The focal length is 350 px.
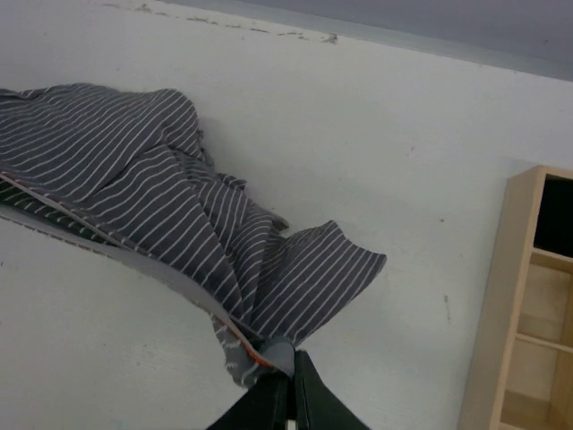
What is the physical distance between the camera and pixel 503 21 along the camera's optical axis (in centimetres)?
35.3

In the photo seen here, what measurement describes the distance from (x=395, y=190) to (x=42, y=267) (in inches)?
14.88

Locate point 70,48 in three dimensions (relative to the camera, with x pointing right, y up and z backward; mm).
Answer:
(-238, 183, -370)

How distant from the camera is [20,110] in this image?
360 millimetres

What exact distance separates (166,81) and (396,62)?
0.785 ft

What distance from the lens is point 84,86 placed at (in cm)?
36.6

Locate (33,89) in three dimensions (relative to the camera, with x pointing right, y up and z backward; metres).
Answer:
(-0.279, 0.141, -0.374)

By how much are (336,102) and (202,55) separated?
0.148 metres

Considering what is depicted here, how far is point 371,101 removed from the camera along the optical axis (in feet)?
1.190

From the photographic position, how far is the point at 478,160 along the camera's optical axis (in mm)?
359

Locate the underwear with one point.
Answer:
[134,170]

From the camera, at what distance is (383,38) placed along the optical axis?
35.9 centimetres

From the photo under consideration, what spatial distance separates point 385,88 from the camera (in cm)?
36.1

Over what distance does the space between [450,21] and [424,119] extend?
0.102 meters

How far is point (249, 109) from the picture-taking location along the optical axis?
1.205ft
